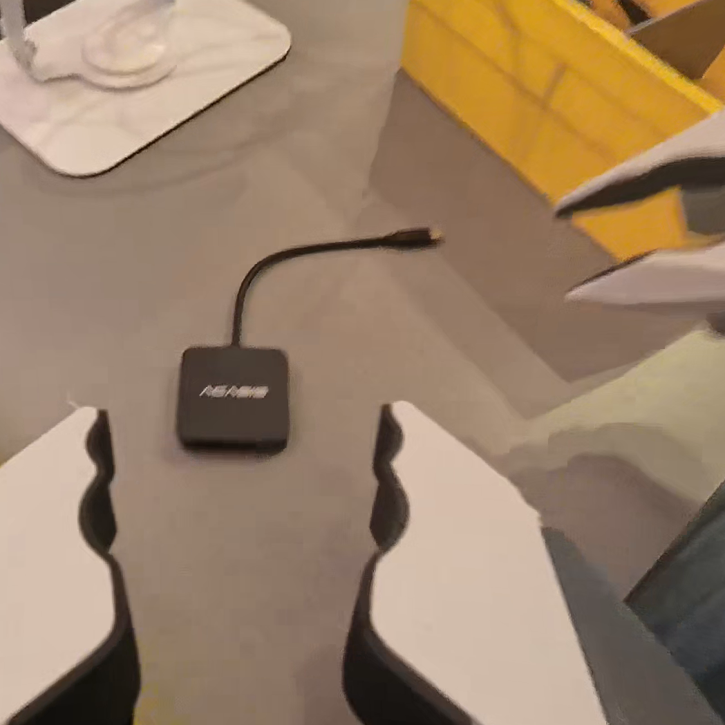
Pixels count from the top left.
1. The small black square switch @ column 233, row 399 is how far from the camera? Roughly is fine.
around 0.29 m
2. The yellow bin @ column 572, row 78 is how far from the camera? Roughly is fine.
around 0.38 m
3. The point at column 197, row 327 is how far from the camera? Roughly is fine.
around 0.33 m
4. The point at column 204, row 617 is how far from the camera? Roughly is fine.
around 0.24 m
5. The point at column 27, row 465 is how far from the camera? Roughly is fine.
around 0.09 m
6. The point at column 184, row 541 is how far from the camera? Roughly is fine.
around 0.26 m
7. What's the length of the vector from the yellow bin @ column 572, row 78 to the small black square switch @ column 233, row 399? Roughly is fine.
around 0.27 m
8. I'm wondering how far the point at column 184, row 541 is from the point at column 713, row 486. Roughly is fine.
around 0.28 m
